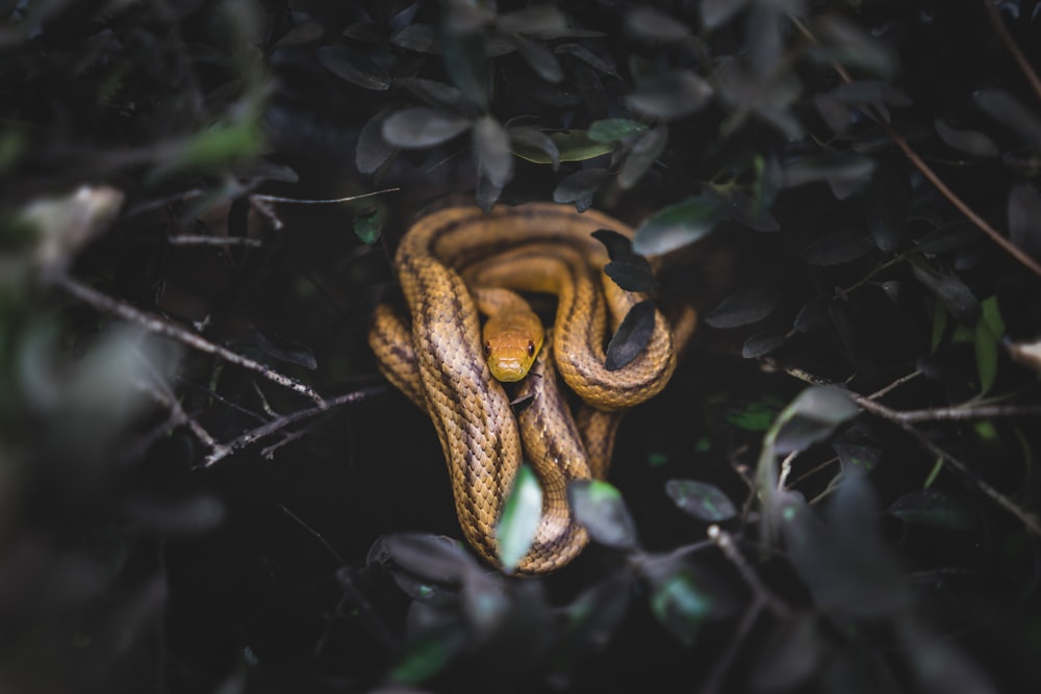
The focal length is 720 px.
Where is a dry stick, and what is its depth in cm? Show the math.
Location: (178, 334)
Edge pixels: (55, 280), (324, 403)
Size in pixels = sqrt((324 - 55)^2 + (403 - 280)^2) = 296 px
Real size: about 16.5 cm
Depth = focal length * real size / size in pixels = 720 * 16.5 / 296 = 40.1 cm
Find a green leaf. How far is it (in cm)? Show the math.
Location: (518, 519)
Edge pixels: (506, 572), (530, 467)
Size in pixels = sqrt((530 - 506)^2 + (572 - 467)^2) = 108 px
Real size: about 5.7 cm
Depth = focal length * real size / size in pixels = 720 * 5.7 / 108 = 38.0 cm
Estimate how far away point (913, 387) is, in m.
0.563
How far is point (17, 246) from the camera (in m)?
0.310
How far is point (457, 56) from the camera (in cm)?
39.6
